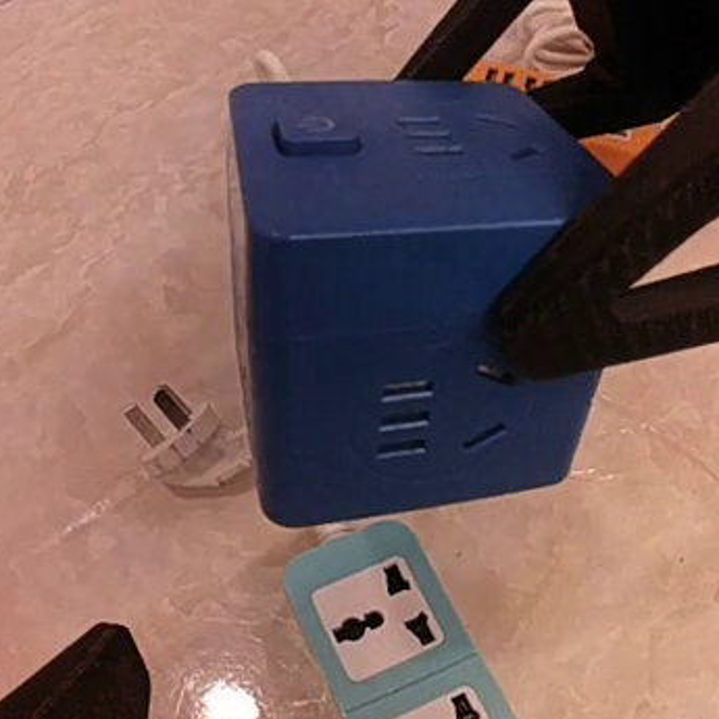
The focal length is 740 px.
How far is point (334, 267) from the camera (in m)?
0.10
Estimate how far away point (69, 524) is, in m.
0.26
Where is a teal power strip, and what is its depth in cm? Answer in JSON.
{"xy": [428, 715], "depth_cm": 20.6}
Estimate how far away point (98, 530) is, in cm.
26.1
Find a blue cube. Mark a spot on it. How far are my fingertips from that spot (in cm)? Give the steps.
Where the fingertips would meet: at (446, 665), depth ≈ 9.4 cm
Blue cube: at (397, 201), depth ≈ 10.2 cm
Ahead = object depth - fingertip depth = 10.2 - 9.4 = 0.8 cm
Right of the fingertips ≈ -0.7 cm
Down from the fingertips ≈ -6.5 cm
Distance = √(ahead² + right² + down²) = √(0.8² + (-0.7)² + (-6.5)²) = 6.6 cm
